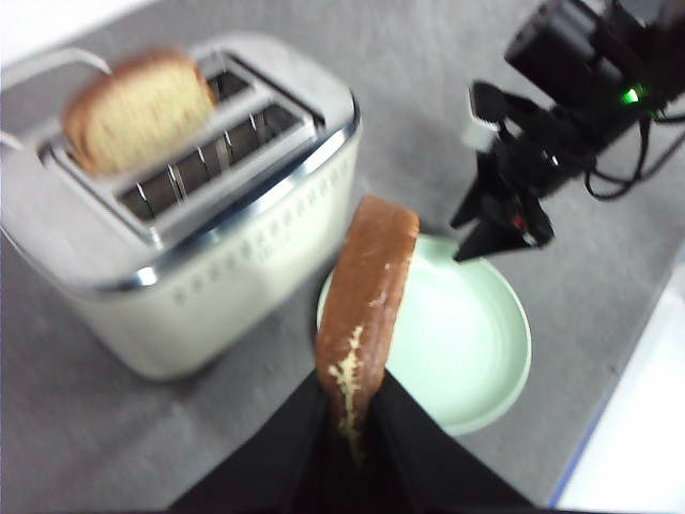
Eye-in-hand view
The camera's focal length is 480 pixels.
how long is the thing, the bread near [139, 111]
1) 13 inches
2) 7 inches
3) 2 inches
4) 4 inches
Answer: 4
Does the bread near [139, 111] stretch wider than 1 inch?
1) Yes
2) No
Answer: 1
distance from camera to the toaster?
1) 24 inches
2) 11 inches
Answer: 2
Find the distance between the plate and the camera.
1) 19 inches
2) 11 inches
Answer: 1
